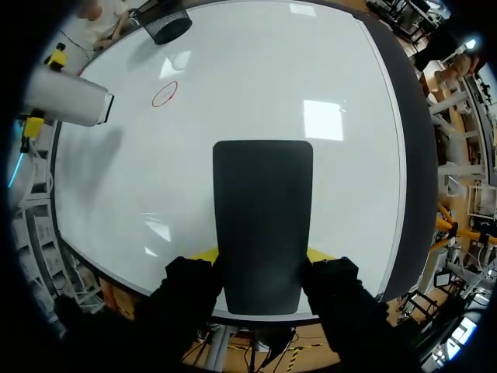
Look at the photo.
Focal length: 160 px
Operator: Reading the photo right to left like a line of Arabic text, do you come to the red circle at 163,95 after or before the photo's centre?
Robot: after
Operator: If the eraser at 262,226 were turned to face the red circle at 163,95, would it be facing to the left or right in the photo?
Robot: left
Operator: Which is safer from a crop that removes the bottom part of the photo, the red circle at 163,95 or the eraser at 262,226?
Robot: the red circle
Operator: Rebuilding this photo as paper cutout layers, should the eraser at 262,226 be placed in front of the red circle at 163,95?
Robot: yes
